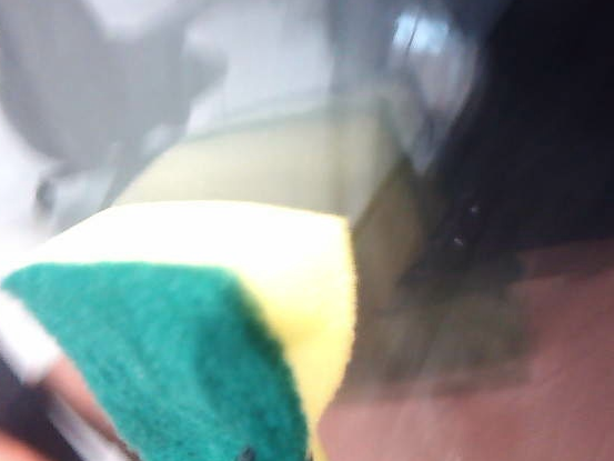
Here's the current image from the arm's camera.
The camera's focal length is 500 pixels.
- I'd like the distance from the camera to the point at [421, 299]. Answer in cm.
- 53.6 centimetres
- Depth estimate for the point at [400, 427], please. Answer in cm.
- 44.4 centimetres
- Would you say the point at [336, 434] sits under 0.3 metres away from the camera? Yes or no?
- No
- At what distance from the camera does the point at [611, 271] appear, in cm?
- 54.4 centimetres
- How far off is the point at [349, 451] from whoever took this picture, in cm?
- 43.2 centimetres
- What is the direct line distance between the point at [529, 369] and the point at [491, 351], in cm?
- 3.7 centimetres
